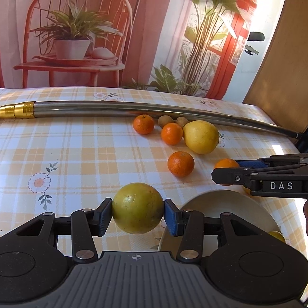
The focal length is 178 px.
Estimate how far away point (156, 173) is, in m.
0.244
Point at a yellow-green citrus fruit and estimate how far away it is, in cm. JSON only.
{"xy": [137, 208], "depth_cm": 12.6}
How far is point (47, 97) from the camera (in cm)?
32.7
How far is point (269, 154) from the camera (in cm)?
34.3
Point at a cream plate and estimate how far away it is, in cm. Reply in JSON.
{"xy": [218, 204], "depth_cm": 20.8}
